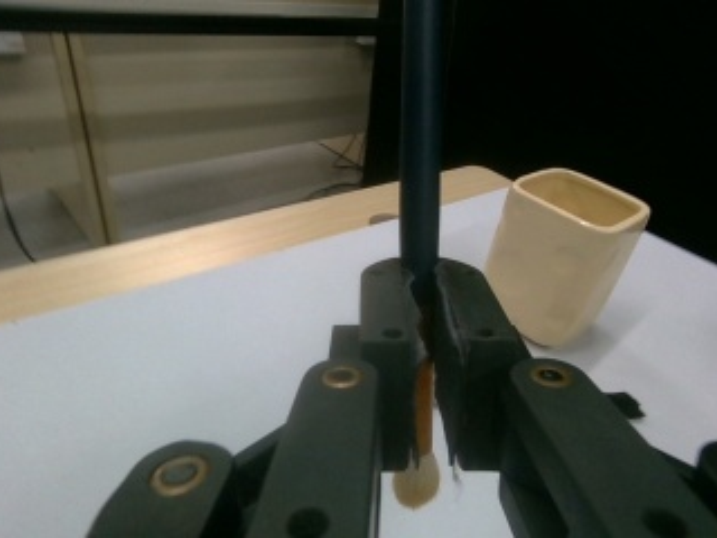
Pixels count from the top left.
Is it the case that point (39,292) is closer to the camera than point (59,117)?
yes
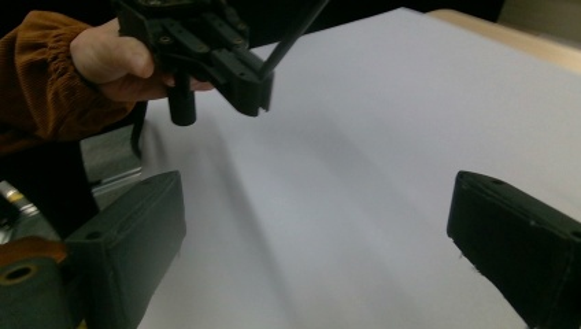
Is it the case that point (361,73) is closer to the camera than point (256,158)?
no
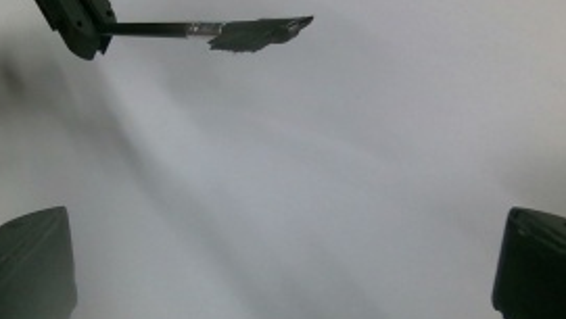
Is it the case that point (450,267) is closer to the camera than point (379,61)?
yes
